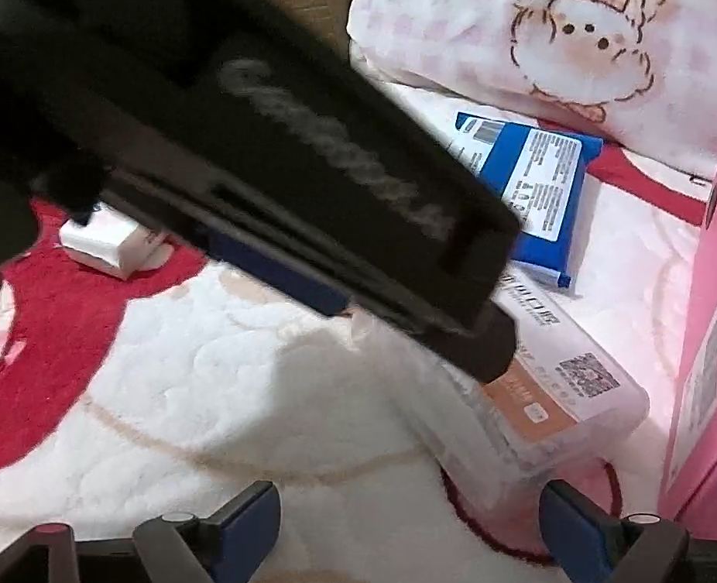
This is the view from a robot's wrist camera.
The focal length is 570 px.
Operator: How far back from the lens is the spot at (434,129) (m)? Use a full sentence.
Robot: The z-distance from the camera to the spot at (434,129) is 0.341 metres.
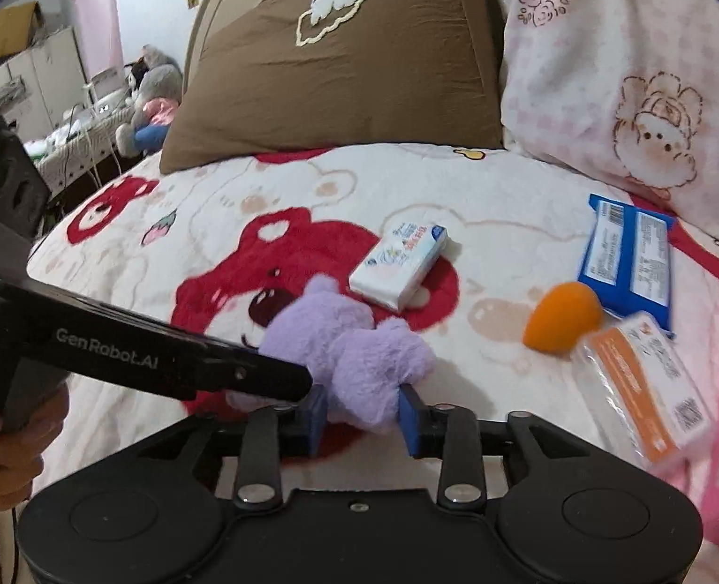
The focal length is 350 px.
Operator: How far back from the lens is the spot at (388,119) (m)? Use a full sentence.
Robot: The z-distance from the camera to the spot at (388,119) is 0.386 metres.
